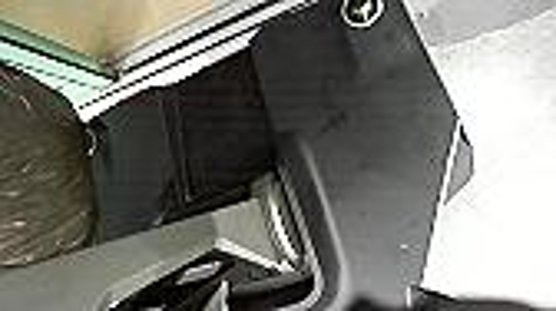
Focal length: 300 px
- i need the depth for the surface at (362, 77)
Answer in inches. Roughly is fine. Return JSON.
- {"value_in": 17}
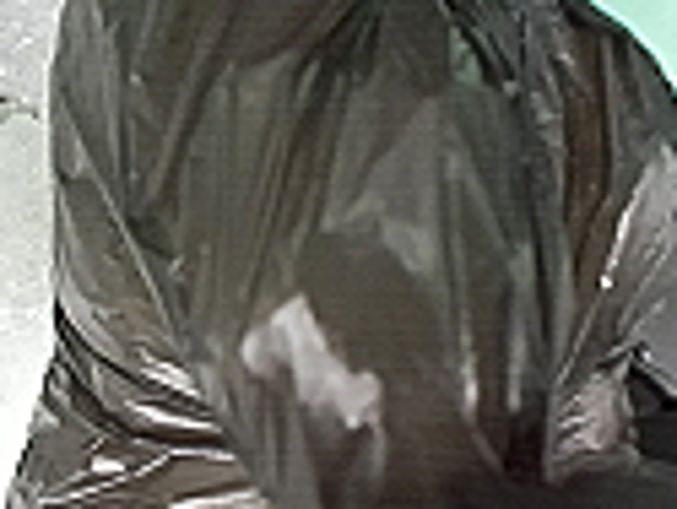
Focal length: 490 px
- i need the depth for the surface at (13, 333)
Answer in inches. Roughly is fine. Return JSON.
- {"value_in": 24}
